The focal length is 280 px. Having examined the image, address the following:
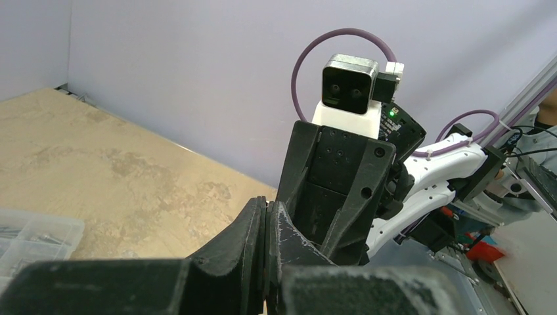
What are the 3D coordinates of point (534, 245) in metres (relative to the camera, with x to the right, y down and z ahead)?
(2.048, 0.694, 2.275)

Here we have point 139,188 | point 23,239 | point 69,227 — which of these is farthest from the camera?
point 139,188

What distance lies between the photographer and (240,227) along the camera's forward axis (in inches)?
3.92

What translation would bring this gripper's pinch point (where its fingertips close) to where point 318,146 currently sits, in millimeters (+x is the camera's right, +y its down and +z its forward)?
(37, -35, 88)

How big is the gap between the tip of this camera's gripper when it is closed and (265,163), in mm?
668

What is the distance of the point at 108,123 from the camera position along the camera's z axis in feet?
2.319

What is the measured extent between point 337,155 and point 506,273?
120.24 inches

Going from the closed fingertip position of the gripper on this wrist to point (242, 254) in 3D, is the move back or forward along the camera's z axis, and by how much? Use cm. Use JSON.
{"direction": "back", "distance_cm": 7.2}

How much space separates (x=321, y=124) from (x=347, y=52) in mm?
458

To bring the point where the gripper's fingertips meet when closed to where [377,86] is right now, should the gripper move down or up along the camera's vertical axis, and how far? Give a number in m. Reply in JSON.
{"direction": "up", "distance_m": 0.084}

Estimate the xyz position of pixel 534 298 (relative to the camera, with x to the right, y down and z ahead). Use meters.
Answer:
(1.904, 1.050, 2.115)

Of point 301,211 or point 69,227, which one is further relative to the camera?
point 69,227

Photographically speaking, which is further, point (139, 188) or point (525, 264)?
point (525, 264)

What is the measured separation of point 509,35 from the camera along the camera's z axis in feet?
1.870

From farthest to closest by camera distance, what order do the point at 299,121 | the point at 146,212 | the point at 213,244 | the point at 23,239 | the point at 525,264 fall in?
the point at 525,264
the point at 146,212
the point at 23,239
the point at 299,121
the point at 213,244

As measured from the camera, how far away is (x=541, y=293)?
209.3cm

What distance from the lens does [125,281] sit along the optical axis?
32 mm

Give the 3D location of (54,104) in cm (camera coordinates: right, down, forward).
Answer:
(-55.2, -13.5, 67.5)

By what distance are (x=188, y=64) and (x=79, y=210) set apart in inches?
16.07

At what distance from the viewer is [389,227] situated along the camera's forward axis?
0.498 meters

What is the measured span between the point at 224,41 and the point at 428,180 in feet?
1.743

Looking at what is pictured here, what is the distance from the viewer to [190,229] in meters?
0.566

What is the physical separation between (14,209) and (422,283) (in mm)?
615

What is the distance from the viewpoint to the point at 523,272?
2278mm

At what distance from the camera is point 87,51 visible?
723 mm

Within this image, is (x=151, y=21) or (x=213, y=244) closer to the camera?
(x=213, y=244)

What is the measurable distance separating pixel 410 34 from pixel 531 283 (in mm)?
2612
